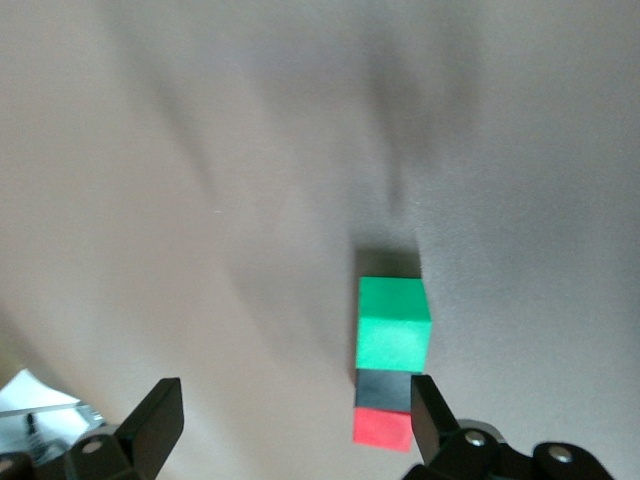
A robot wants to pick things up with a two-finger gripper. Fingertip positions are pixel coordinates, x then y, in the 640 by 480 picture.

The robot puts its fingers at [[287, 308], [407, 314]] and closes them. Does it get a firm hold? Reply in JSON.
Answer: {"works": false, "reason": "finger_hits_object"}

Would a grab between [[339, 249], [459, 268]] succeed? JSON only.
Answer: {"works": false, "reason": "slips"}

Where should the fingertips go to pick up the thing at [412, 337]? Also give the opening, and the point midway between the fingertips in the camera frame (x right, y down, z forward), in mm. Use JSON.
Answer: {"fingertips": [[334, 329], [423, 376]], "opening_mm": 64, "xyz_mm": [34, 67, 230]}

